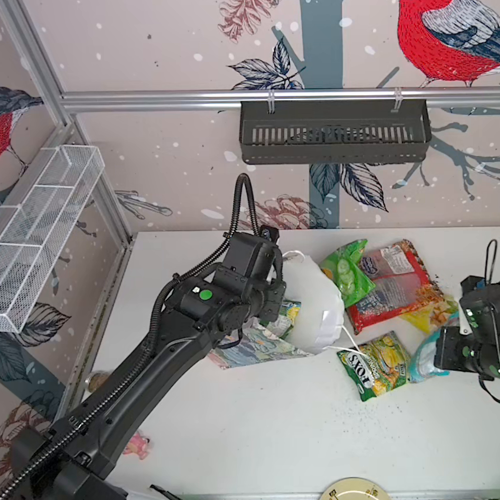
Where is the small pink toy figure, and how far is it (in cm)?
(137, 446), 83.2 cm
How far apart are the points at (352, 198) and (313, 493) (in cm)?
74.2
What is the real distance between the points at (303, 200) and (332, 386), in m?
0.526
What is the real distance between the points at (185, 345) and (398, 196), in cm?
86.4
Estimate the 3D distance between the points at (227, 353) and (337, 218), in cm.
55.0
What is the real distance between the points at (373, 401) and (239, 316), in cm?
46.5
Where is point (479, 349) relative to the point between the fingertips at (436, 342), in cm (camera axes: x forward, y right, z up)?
-15.2, 1.5, 1.6
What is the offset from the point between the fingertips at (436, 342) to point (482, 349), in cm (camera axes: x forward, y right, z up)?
-16.0, 1.6, 1.7
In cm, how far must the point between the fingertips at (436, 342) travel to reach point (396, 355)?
20.9
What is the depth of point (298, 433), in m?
0.878
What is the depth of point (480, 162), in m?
1.113
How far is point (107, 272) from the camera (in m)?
1.207
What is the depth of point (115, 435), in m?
0.493
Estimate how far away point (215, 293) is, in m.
0.528
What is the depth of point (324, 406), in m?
0.907
